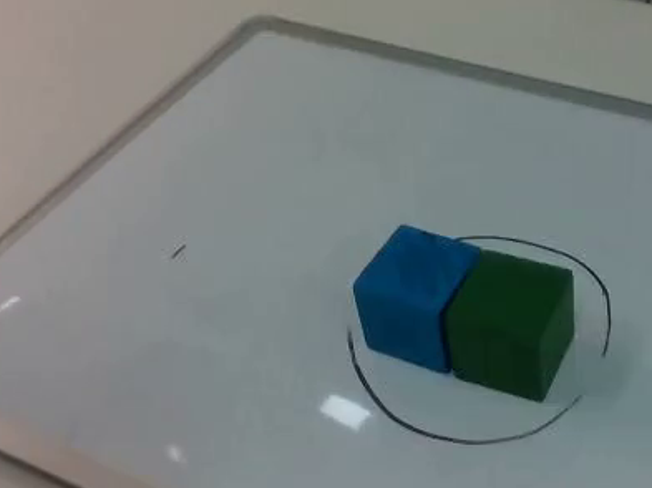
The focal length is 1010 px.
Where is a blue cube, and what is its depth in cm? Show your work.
Location: (403, 291)
Edge pixels: (393, 356), (425, 232)
Apparent size = √((425 - 393)² + (356 - 232)²) = 128 px
Actual size ≈ 6.6 cm
Distance from the camera = focal length · actual size / apparent size = 1010 · 6.6 / 128 = 52.1 cm
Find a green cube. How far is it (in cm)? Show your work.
Location: (510, 316)
Edge pixels: (491, 388), (527, 260)
Apparent size = √((527 - 491)² + (388 - 260)²) = 133 px
Actual size ≈ 6.6 cm
Distance from the camera = focal length · actual size / apparent size = 1010 · 6.6 / 133 = 50.1 cm
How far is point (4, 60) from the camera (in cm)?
77.1
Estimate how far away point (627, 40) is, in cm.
70.8
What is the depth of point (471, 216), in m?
0.60
